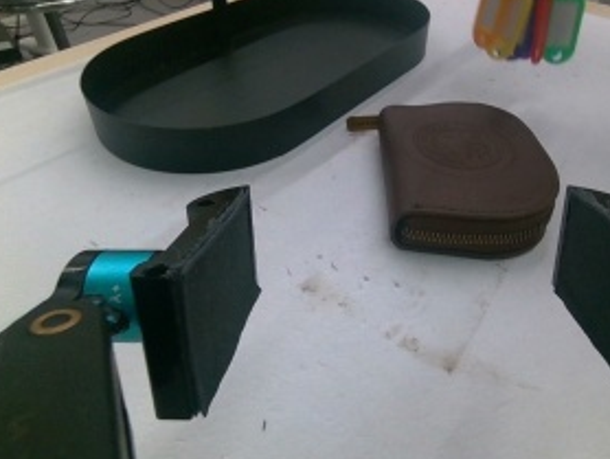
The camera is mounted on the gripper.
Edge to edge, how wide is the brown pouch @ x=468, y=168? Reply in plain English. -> I'd estimate 86 mm.
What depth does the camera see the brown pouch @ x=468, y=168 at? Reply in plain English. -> Roughly 240 mm.
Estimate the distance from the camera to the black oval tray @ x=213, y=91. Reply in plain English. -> About 344 mm from the camera.
